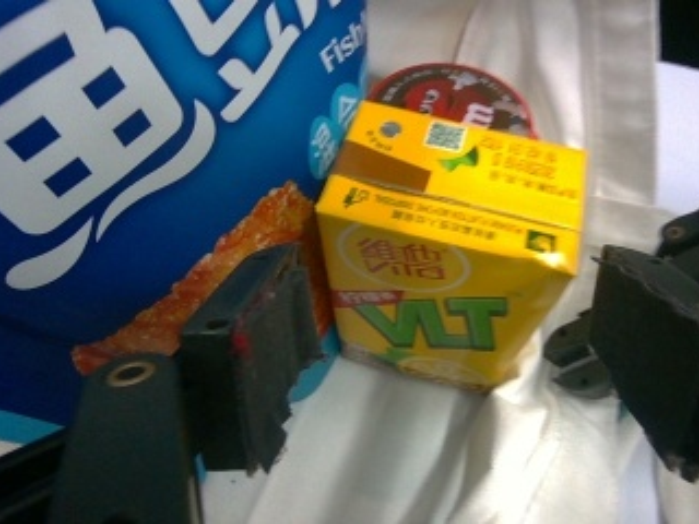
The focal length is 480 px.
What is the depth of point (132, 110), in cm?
7.9
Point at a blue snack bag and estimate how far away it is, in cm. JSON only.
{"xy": [108, 140], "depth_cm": 7.7}
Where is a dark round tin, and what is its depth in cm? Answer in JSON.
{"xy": [451, 88], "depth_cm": 18.4}
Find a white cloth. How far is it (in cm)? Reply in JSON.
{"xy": [424, 459], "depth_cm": 18.5}
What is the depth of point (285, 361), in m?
0.087
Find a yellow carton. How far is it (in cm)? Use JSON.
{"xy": [451, 247], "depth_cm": 11.2}
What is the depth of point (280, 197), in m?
0.121
